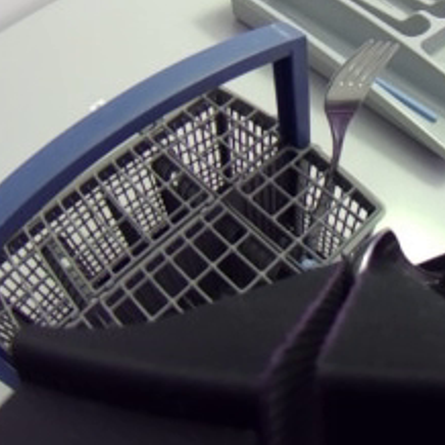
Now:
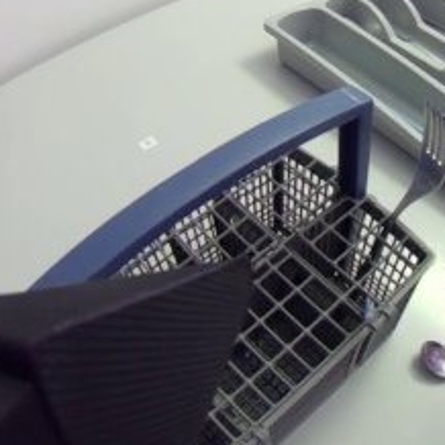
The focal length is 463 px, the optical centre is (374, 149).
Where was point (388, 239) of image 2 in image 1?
[335, 192]
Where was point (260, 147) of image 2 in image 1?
[173, 87]
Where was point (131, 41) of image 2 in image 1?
[85, 6]
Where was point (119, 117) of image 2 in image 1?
[70, 82]
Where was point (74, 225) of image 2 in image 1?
hidden
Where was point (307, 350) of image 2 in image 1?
hidden
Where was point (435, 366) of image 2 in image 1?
hidden
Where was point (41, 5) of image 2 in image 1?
out of view
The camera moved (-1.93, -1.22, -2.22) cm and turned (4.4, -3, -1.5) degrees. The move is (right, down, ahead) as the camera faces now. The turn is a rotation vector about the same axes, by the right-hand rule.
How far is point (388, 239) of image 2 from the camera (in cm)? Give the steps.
Match in image 1: (335, 192)
Lens distortion: small
Without the rotation = (335, 192) rotated by (-4.4, 3, 1.5) degrees = (357, 227)
Shift in x = 357 − 388 = -31 px
Pixels from centre = 357 − 374 = -17 px
Depth = (focal length × move right − pixels from centre × move ahead) ÷ shift = (463 × (-1.93) − (-17) × (-2.22)) ÷ (-31) = (-893.59 − 37.74) ÷ (-31) = -931.33 ÷ (-31) = 30.0 cm
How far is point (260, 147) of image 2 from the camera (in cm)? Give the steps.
Match in image 1: (173, 87)
Lens distortion: too large to triangulate
Depth by eye ≈ 19.3 cm
